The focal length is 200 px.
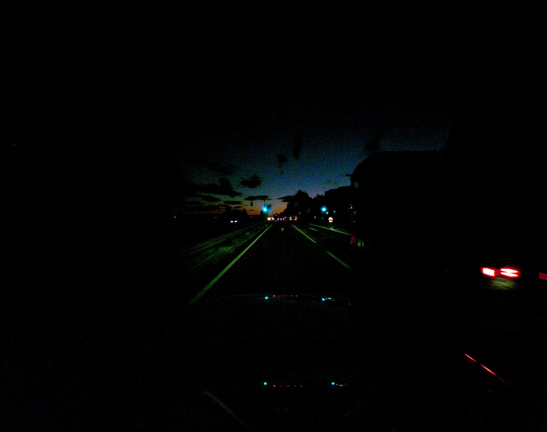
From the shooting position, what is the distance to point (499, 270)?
2.68 meters

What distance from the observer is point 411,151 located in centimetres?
598

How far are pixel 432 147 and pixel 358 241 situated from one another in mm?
3700

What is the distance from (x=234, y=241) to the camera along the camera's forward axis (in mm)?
10136

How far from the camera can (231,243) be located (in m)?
9.76

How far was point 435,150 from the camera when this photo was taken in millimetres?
5979

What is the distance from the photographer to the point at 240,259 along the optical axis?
712cm

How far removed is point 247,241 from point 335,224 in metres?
21.6

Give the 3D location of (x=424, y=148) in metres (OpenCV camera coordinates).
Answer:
(4.31, -1.92, 5.99)

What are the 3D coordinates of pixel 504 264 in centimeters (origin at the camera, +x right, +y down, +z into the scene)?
(290, 63, 262)

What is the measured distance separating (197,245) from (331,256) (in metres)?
4.73

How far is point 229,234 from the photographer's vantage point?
10.6 m

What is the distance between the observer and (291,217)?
6393cm

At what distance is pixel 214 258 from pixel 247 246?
12.2ft

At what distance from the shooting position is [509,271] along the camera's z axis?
101 inches

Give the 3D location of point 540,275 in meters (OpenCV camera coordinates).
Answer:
(3.01, 0.68, 2.34)
